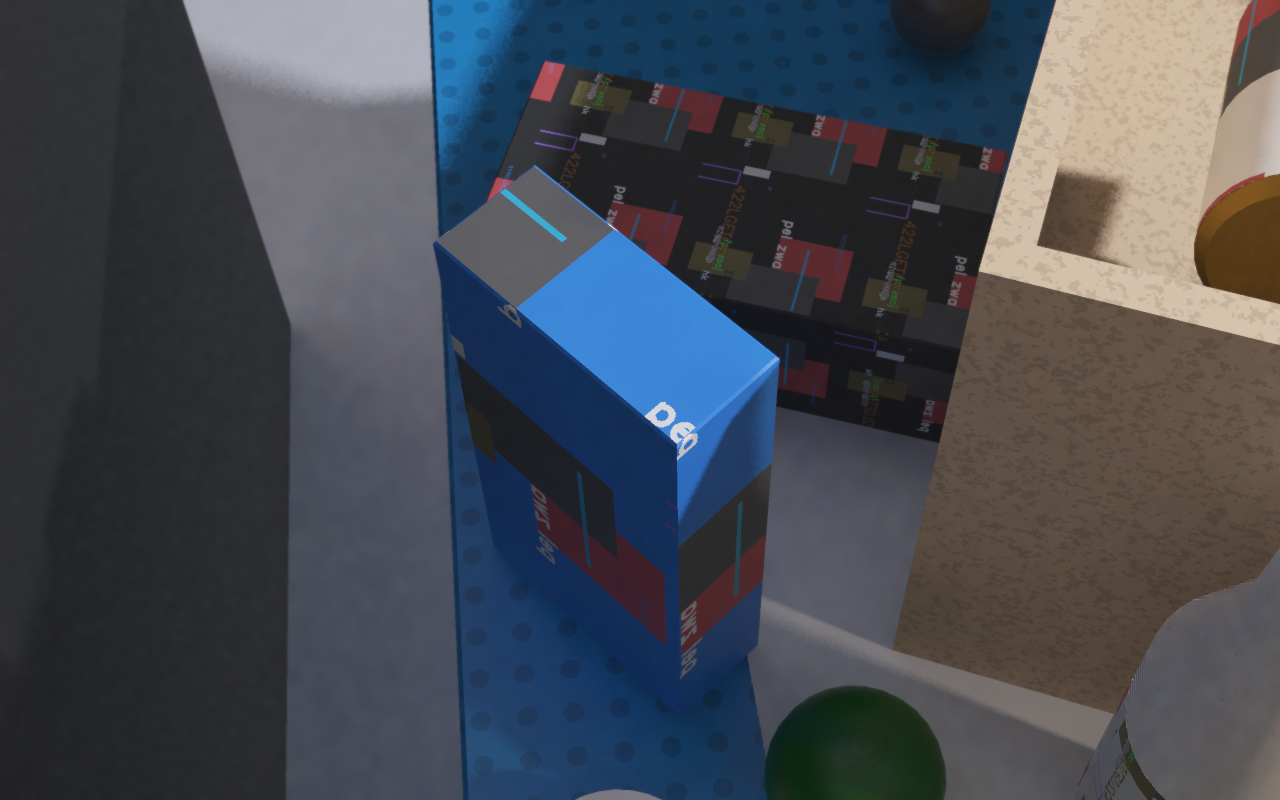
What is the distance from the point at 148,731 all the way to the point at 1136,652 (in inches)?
21.97

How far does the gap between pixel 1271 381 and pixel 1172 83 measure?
1.143 ft

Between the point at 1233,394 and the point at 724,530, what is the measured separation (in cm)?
15.0

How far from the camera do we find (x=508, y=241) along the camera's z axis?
1.605ft

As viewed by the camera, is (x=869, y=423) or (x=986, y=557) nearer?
(x=986, y=557)

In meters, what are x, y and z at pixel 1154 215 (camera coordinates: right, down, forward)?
(0.203, -0.073, 0.711)

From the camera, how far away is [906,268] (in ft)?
2.057

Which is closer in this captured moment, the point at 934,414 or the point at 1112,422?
the point at 1112,422

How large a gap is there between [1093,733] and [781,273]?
18.8cm

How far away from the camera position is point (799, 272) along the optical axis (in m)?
0.627

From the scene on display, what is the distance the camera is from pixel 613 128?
664 millimetres

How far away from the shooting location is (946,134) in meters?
0.741

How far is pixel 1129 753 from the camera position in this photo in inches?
18.87

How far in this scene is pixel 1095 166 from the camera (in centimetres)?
72.4

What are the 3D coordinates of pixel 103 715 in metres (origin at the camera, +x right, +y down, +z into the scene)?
(-0.254, 0.149, 0.851)

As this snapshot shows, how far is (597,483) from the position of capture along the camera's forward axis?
0.516 metres

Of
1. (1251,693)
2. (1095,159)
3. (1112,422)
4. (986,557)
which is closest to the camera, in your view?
(1251,693)
